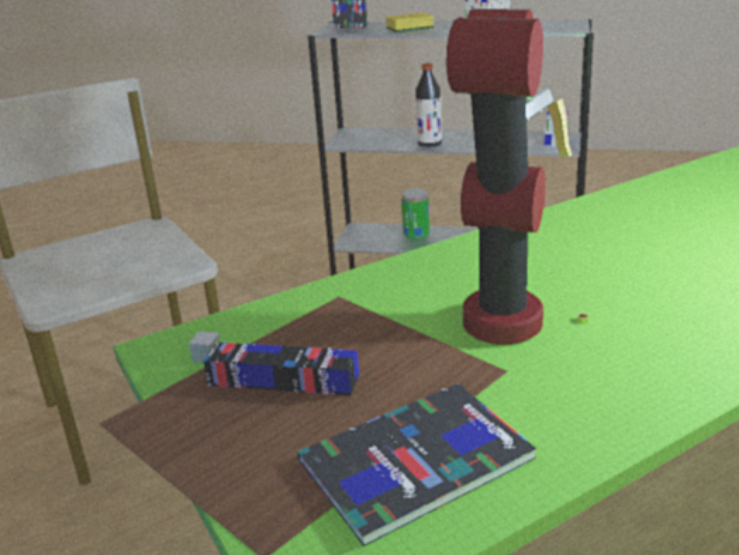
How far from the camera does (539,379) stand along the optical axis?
3.259 feet

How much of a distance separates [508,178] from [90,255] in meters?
1.36

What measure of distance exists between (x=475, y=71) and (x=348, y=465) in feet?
1.52

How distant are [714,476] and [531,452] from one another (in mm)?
1153

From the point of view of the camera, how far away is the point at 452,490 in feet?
2.66

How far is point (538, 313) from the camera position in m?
1.07

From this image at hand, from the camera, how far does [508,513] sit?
31.39 inches

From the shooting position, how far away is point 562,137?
1.33 metres

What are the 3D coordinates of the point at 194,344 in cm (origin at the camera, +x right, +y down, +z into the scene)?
(-23.6, 9.0, 107.1)

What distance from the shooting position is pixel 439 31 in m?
1.93

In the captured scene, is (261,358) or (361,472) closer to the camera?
(361,472)

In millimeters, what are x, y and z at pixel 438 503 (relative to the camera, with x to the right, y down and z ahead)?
(72, 233, 809)

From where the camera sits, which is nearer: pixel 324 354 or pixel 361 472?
pixel 361 472

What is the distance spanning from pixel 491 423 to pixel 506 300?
0.702 ft

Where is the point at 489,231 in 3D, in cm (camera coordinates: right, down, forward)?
(15.9, -6.1, 102.1)

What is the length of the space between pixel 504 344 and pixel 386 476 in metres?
0.31

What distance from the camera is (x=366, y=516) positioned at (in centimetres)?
79.0

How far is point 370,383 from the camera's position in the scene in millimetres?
1010

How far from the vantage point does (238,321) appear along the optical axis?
1176 millimetres

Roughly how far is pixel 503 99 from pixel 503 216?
163mm
